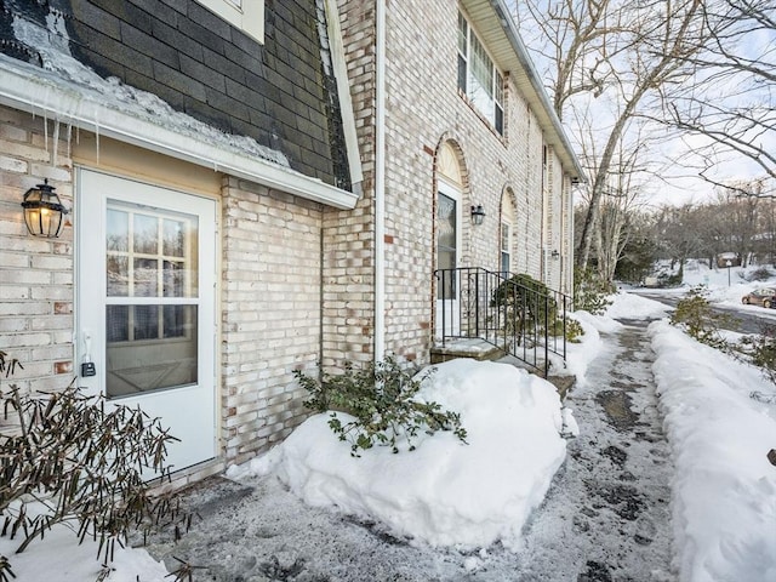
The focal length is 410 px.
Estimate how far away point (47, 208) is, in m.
2.229
